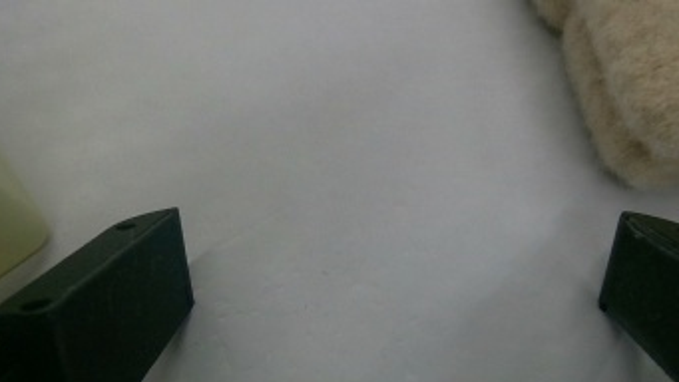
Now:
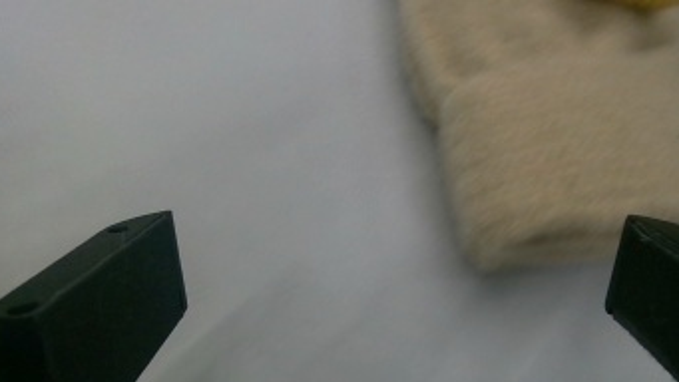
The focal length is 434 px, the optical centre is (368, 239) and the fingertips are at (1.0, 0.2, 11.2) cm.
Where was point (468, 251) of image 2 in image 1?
[622, 155]
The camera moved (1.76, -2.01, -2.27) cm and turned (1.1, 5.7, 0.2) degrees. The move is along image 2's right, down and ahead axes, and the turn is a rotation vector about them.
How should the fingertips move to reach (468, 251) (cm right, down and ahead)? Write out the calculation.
In image 1: (622, 155)
Lens distortion: small
Without the rotation = (622, 155) rotated by (-1.1, -5.7, -0.2) degrees = (566, 167)
Parallax in x = 566 − 468 = 98 px
Pixels from centre = 566 − 368 = 198 px
Depth = (focal length × move right − pixels from centre × move ahead) / parallax = (434 × 1.76 − 198 × (-2.27)) / 98 = (763.84 − (-449.46)) / 98 = 1213.3 / 98 = 12.4 cm
Right of the camera = (x − centre x) × depth / focal length = (468 − 368) × 12.4 / 434 = 2.9 cm
Down from the camera = (y − centre y) × depth / focal length = (251 − 239) × 12.4 / 434 = 0.3 cm
From the fingertips = (right, down, depth) − fingertips = (2.9, 0.3, 12.4) − (1.0, 0.2, 11.2) = (1.9, 0.1, 1.2) cm
Between the fingers? maybe
